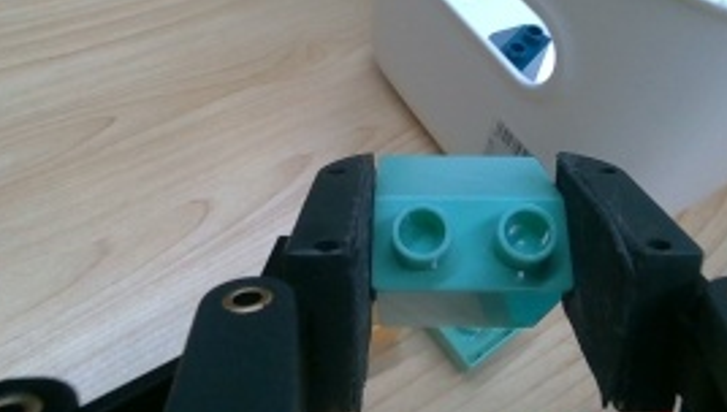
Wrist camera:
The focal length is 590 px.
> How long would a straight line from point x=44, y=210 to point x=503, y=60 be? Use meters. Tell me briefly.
Roughly 0.19 m.
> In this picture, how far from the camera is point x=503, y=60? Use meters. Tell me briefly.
0.20 m or so.
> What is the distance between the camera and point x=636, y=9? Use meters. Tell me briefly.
Roughly 0.14 m.
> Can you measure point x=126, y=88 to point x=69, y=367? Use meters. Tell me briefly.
Best guess: 0.13 m.
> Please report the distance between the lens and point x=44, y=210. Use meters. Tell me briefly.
About 0.25 m.
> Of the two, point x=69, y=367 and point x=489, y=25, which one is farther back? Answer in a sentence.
Point x=489, y=25 is the more distant one.
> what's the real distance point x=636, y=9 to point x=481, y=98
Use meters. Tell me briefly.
Approximately 0.08 m.
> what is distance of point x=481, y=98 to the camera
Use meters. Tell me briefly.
Somewhere near 0.22 m.
